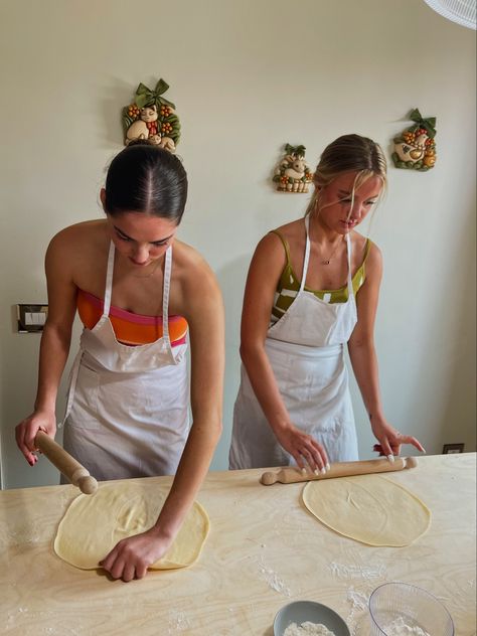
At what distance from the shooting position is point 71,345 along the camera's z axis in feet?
5.81

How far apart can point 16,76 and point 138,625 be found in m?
1.44

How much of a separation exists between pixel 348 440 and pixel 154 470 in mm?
573

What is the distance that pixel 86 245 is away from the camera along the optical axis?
3.63 feet

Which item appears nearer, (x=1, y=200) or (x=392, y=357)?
(x=1, y=200)

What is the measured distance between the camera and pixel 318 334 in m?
1.44

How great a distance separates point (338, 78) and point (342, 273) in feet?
2.54

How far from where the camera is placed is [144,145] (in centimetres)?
91

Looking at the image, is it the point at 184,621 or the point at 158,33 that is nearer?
the point at 184,621

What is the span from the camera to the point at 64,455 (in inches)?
34.7

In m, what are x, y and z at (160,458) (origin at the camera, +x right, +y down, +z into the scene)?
(-0.20, 0.35, 1.30)

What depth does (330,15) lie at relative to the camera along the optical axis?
170cm

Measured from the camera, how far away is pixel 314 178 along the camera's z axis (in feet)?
4.32

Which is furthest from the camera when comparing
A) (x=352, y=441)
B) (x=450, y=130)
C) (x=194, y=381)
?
(x=450, y=130)

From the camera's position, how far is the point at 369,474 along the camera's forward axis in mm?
1246

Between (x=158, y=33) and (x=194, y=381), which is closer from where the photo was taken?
(x=194, y=381)

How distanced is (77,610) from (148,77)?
4.68 ft

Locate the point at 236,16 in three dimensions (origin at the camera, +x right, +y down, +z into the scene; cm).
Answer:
(0, -94, 161)

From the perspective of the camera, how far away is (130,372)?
1.24m

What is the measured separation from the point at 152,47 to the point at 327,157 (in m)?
0.70

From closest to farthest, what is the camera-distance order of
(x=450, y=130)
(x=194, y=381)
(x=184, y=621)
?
(x=184, y=621)
(x=194, y=381)
(x=450, y=130)

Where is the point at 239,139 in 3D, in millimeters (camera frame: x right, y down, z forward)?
(2, -597, 1724)

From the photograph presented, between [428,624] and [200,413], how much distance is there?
20.2 inches
